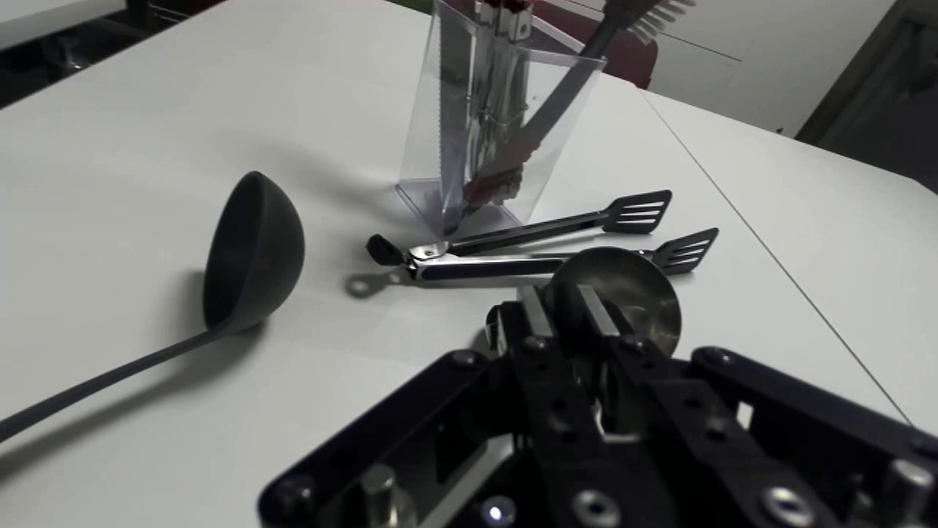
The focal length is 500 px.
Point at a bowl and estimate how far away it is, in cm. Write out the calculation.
Pixel: (645, 293)
Endpoints: (570, 258), (681, 321)
Size in pixels = √((681 − 570)² + (321 − 258)²) = 128 px
Physical size ≈ 7.9 cm
Distance from the camera = focal length × physical size ÷ size in pixels = 500 × 7.9 ÷ 128 = 30.9 cm
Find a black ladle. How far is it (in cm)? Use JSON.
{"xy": [256, 250], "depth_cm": 23.1}
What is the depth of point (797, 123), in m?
2.002
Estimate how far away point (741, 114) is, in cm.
197.8
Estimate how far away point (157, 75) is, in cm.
49.5
